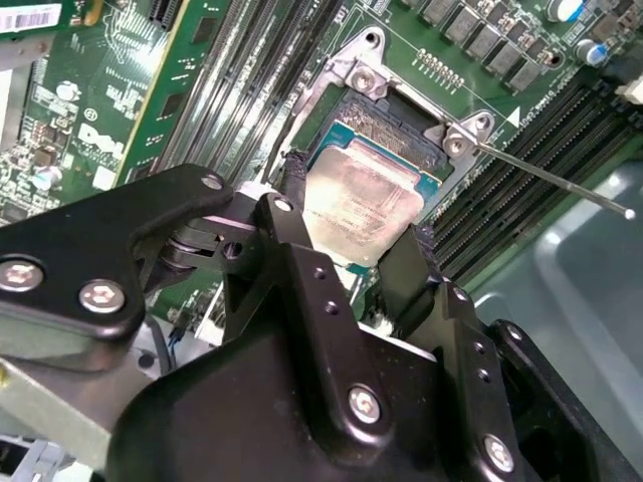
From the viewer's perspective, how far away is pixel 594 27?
140mm

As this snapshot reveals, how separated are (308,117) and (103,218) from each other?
10.5cm

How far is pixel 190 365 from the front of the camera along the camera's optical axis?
64mm

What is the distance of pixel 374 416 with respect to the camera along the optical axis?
0.06 meters

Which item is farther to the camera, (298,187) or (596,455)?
(298,187)

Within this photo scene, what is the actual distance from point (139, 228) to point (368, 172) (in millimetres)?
80

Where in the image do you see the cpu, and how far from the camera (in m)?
[363, 200], 0.141 m

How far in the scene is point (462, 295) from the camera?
12.3cm

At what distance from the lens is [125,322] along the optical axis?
0.198ft

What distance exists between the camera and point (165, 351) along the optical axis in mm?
213

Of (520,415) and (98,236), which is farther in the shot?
(520,415)

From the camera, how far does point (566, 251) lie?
0.18 m

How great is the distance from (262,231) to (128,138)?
0.11 m

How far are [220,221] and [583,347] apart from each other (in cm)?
14.2

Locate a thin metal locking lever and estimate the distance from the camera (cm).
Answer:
(550, 178), 12.4 cm

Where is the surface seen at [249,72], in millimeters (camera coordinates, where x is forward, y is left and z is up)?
(152, 27, 64)

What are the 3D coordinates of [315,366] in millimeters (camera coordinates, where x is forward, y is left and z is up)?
(65, 1, -21)

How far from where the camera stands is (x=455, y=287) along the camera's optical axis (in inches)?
4.93

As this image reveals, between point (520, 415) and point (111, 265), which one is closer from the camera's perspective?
point (111, 265)
